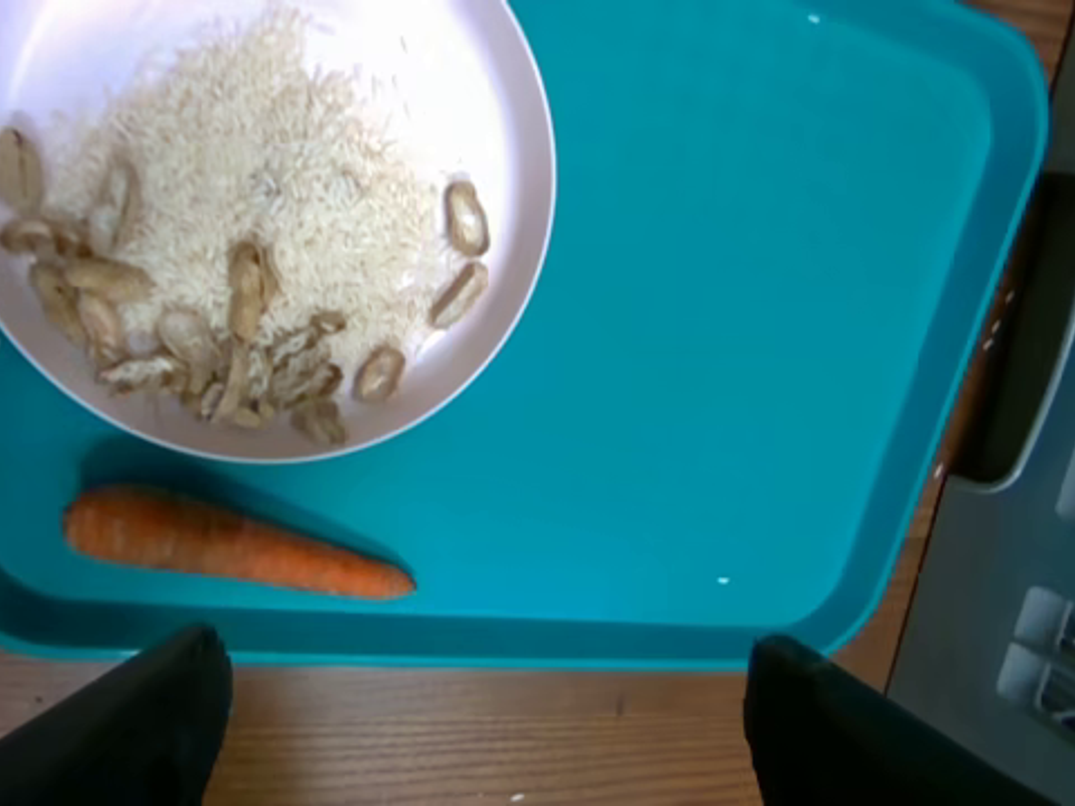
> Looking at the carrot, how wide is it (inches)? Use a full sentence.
To fit around the carrot, the fingers should spread 0.9 inches.
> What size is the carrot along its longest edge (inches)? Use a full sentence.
A ruler laid along the carrot would read about 4.7 inches.
